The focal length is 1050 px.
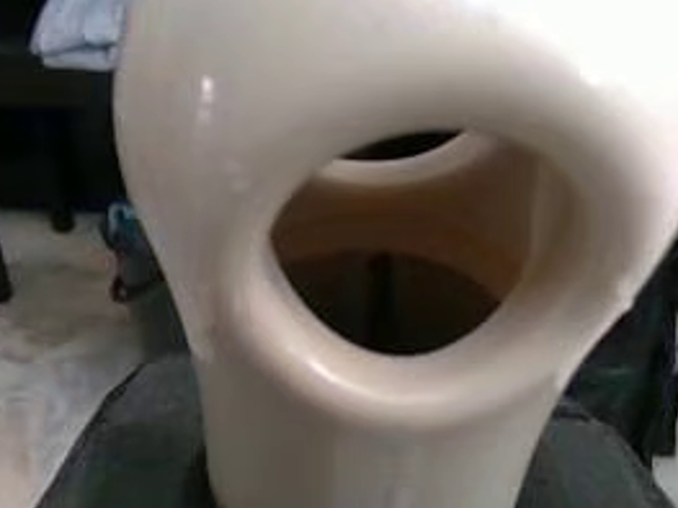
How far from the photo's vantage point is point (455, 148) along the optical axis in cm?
6.4

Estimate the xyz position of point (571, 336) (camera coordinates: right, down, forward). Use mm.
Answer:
(13, 5, 60)

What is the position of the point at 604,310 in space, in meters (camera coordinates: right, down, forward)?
(0.015, 0.003, 0.060)

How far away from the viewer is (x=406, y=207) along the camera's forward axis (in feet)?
0.216

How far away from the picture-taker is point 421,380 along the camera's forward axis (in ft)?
0.194

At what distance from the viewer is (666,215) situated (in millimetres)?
60

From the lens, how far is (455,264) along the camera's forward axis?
0.066 metres

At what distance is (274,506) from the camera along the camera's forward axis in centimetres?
6.4

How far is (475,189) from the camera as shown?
2.51 inches

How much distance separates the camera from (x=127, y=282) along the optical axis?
50.36 inches

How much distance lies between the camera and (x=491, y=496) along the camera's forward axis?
0.213 feet
